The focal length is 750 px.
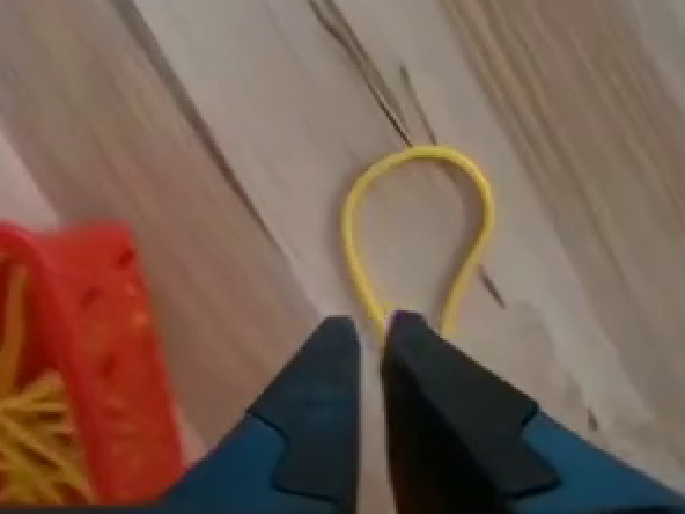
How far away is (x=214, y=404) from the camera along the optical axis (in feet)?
0.609

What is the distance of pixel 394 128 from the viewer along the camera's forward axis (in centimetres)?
15.9

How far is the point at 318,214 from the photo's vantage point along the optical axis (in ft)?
0.549

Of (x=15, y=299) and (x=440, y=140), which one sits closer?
(x=440, y=140)

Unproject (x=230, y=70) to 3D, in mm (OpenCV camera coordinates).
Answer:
(-24, -40, 160)

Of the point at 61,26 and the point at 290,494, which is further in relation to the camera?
the point at 61,26

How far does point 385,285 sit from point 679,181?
6.5cm

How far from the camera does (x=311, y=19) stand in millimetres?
155

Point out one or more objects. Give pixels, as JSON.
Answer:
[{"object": "yellow rubber band", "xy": [417, 230]}]

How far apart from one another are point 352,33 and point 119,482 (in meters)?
0.099

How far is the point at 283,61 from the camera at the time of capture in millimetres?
158

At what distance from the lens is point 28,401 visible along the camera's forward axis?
7.26 inches

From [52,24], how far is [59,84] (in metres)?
0.013

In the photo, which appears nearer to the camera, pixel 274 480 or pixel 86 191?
pixel 274 480

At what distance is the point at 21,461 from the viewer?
0.189 m

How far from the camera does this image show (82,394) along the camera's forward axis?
129 mm

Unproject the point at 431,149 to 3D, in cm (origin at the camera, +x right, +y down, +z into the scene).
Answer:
(1.9, -2.3, 15.9)
